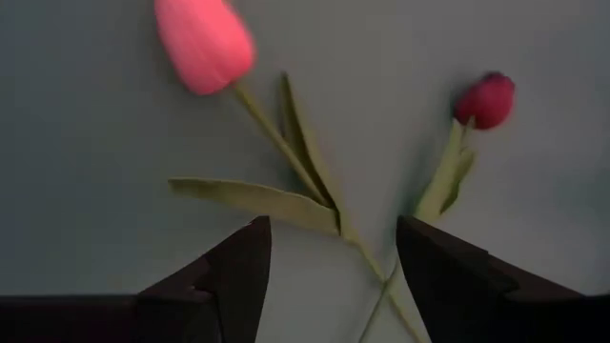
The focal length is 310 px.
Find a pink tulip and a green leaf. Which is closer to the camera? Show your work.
Pink tulip: pixel (206, 39), depth: about 10.6 cm
Green leaf: pixel (291, 208), depth: about 13.8 cm
Comparison: 10.6 < 13.8
Answer: pink tulip
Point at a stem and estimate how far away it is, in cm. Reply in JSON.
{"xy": [242, 93], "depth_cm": 13.3}
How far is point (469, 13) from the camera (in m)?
0.22
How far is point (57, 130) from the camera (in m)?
0.11
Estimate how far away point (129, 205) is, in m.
0.12
